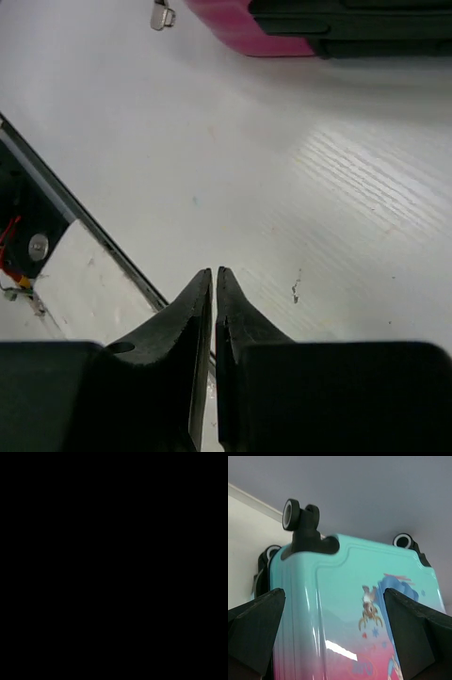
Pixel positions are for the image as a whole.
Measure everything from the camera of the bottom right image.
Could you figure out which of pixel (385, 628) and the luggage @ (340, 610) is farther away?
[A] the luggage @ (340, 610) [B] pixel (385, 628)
B
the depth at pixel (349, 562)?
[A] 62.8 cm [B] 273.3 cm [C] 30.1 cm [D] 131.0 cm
C
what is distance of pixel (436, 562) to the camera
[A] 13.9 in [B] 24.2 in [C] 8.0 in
B
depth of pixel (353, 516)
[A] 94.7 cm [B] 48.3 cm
B
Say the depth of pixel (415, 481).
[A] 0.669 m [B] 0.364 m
B
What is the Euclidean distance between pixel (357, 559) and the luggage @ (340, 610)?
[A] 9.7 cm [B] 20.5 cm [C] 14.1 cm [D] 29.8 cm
A
